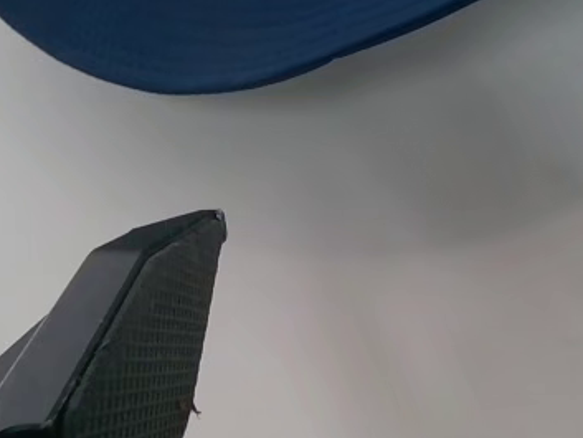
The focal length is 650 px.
<question>does the camera sit more than 0.1 m from the point at (x=25, y=339)</question>
<answer>no</answer>
<question>does the camera sit more than 0.17 m from the point at (x=161, y=278)</question>
<answer>no</answer>
<question>does the camera sit more than 0.04 m from the point at (x=134, y=314)</question>
<answer>yes</answer>
<question>does the camera sit more than 0.14 m from the point at (x=141, y=253)</question>
<answer>no</answer>
<question>does the camera sit more than 0.03 m from the point at (x=94, y=437)</question>
<answer>yes</answer>
<question>does the camera sit more than 0.11 m from the point at (x=137, y=427)</question>
<answer>no</answer>
